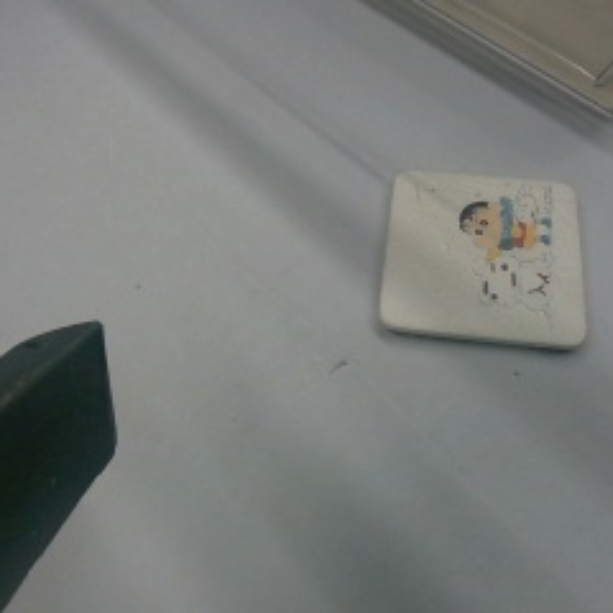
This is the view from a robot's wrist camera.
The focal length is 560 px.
Q1. 4 cm wide hole, the tile @ column 486, row 264 pass or not
A1. no

Q2. In this picture, how far from the camera is the tile @ column 486, row 264 in centimetres?
A2. 16.5 cm

